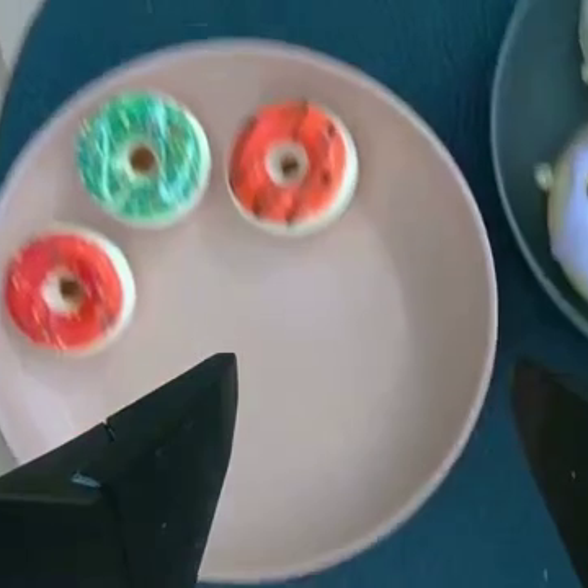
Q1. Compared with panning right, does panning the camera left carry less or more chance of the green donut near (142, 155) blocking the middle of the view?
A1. more

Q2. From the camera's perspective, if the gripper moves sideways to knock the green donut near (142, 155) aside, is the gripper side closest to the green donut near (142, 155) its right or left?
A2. left

